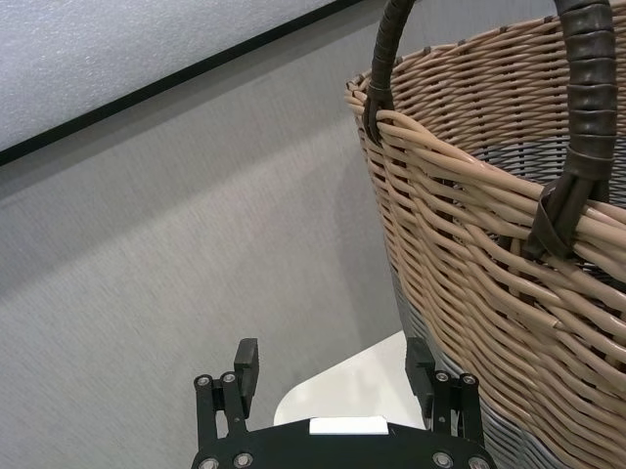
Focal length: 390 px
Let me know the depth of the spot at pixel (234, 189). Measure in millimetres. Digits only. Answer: 484
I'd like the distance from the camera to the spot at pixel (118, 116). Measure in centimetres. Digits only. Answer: 40.6
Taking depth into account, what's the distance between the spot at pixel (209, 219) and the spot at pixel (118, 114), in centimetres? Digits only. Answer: 15.5
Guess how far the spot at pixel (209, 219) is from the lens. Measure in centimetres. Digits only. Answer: 48.6
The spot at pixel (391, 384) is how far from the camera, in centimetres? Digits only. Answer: 48.1
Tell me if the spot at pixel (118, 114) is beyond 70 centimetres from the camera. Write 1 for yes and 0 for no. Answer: 0
